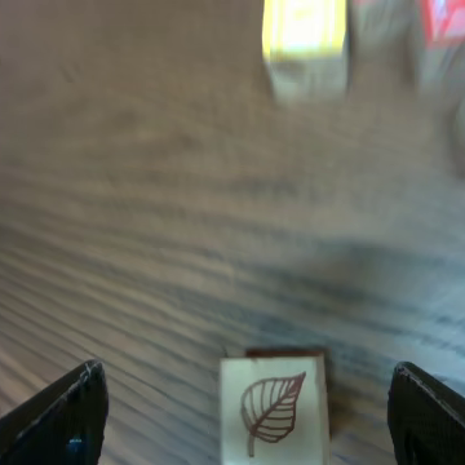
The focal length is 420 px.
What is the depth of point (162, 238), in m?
0.177
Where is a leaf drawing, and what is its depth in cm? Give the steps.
Position in the image: (270, 394)
Opposite edges: (270, 379), (281, 440)
Size in pixels = sqrt((281 - 270)^2 + (440 - 379)^2) = 62 px
True size: about 1.7 cm
Depth = focal length * true size / size in pixels = 420 * 1.7 / 62 = 11.5 cm
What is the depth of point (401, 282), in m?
0.150
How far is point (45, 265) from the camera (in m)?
0.187
